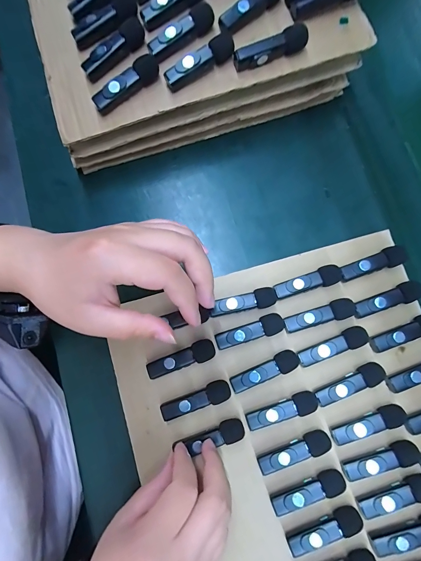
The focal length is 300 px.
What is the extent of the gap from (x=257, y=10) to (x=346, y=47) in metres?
0.085

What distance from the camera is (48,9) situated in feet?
0.903

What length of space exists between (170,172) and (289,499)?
0.331 metres

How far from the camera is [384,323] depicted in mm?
283

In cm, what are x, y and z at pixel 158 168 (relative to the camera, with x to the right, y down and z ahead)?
(-5.7, -12.2, 32.6)

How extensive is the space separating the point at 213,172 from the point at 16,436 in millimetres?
309

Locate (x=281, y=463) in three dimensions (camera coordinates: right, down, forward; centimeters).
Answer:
(6.1, 15.7, 25.5)

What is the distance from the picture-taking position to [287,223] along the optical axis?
0.309m

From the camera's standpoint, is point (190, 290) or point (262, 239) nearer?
point (190, 290)

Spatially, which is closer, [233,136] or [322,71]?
[322,71]

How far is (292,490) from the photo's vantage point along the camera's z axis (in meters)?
0.256

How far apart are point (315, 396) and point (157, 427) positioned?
147 mm

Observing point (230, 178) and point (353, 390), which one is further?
point (230, 178)

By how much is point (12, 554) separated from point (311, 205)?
14.78 inches

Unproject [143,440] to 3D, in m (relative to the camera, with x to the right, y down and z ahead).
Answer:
(-0.062, 0.148, 0.276)

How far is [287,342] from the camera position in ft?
0.941

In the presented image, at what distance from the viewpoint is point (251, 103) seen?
292 millimetres

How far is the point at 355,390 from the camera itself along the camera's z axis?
265mm

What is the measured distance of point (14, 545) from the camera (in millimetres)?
210

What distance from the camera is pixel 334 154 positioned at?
316mm

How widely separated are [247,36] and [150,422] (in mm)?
367
